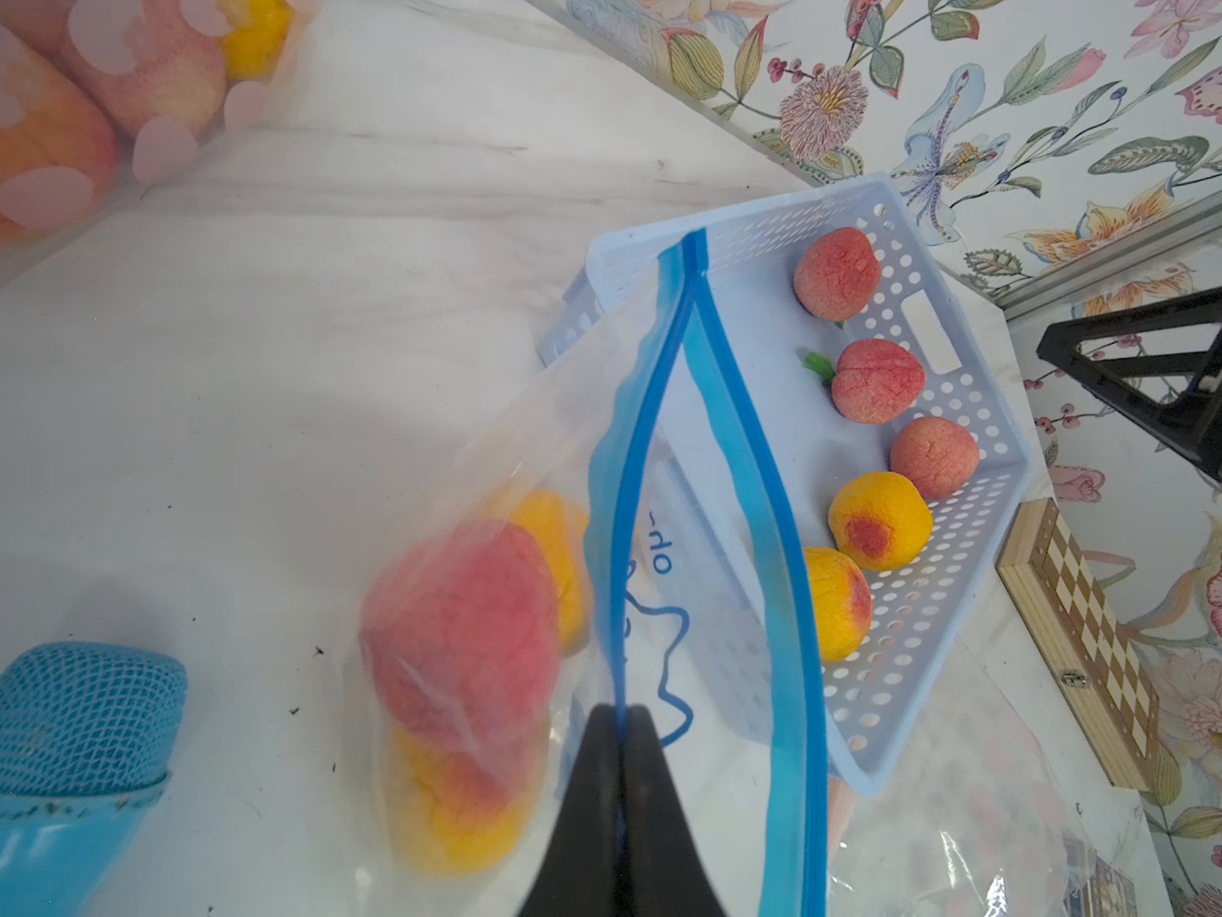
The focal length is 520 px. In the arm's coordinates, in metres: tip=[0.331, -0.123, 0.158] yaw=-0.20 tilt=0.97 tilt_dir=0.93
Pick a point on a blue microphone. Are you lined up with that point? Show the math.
Blue microphone: pixel (44, 763)
Where the gripper would land if lowered straight down: (431, 697)
Gap right in the picture ≈ -0.100 m
Gap up in the picture ≈ -0.009 m
Picture right, in the arm's axes = (cos(yaw), sin(yaw)) = (cos(-0.20), sin(-0.20)) = (0.980, -0.199)
Picture up, in the arm's axes = (-sin(yaw), cos(yaw)) = (0.199, 0.980)
Move = gap right × picture right + gap up × picture up = -0.100 × (0.980, -0.199) + (-0.009) × (0.199, 0.980) = (-0.100, 0.011) m
Goal = tip + move = (0.331, -0.123) + (-0.100, 0.011) = (0.231, -0.112) m
Length of the move = √((-0.100)² + 0.011²) = 0.101 m
Lined up (within 0.02 m)? 0.101 ≥ 0.02, so no
